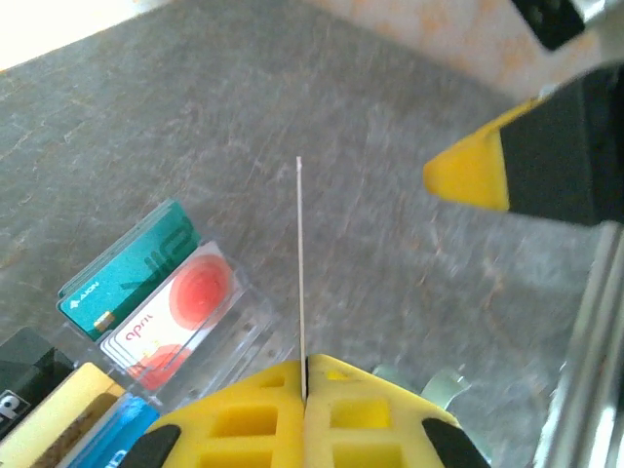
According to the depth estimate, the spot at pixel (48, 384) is 8.3 in from the camera.
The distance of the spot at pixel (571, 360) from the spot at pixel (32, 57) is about 28.1 in.
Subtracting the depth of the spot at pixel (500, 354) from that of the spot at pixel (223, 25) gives 10.2 in.
